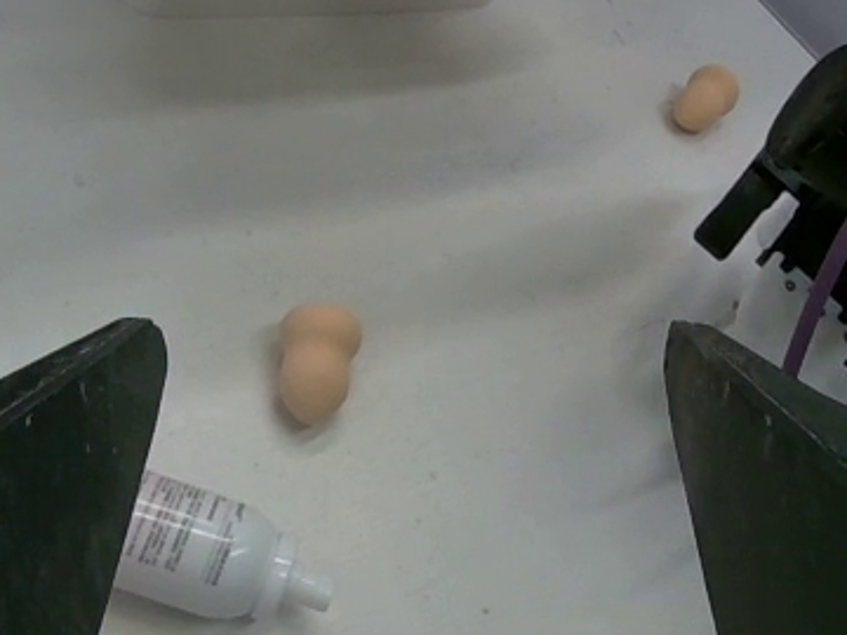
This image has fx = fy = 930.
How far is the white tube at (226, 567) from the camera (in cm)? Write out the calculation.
Actual size ≈ 4.3 cm
Opposite edges: (210, 619), (246, 507)
Size in pixels = sqrt((246 - 210)^2 + (619 - 507)^2) = 118 px
Distance = focal length * actual size / size in pixels = 930 * 4.3 / 118 = 33.9 cm
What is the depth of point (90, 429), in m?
0.121
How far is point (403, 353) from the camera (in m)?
0.477
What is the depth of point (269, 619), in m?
0.380
